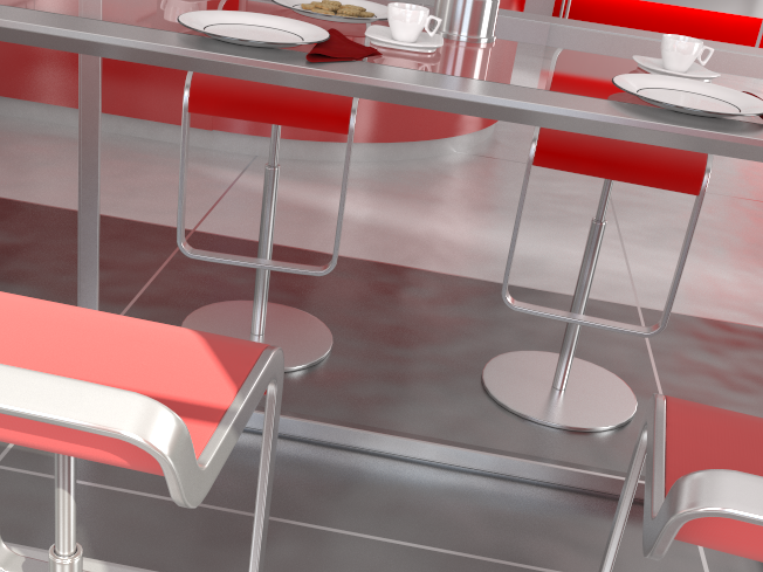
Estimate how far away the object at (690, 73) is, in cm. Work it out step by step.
Opposite edges: (637, 63), (719, 74)
Physical size ~ 12.9 cm
Apparent size = sqrt((719 - 637)**2 + (74 - 63)**2) = 83 px
Focal length ~ 1040 px
Distance from the camera = focal length * physical size / apparent size = 1040 * 12.9 / 83 = 161.6 cm
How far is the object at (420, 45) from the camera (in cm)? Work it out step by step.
Opposite edges: (364, 33), (442, 45)
Physical size ~ 11.8 cm
Apparent size = sqrt((442 - 364)**2 + (45 - 33)**2) = 79 px
Distance from the camera = focal length * physical size / apparent size = 1040 * 11.8 / 79 = 155.3 cm
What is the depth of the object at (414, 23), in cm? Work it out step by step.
Opposite edges: (388, 22), (441, 22)
Physical size ~ 8.0 cm
Apparent size = 441 - 388 = 53 px
Distance from the camera = focal length * physical size / apparent size = 1040 * 8.0 / 53 = 157.0 cm
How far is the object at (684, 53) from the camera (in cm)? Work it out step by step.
Opposite edges: (661, 52), (713, 52)
Physical size ~ 8.1 cm
Apparent size = 713 - 661 = 52 px
Distance from the camera = focal length * physical size / apparent size = 1040 * 8.1 / 52 = 162.0 cm
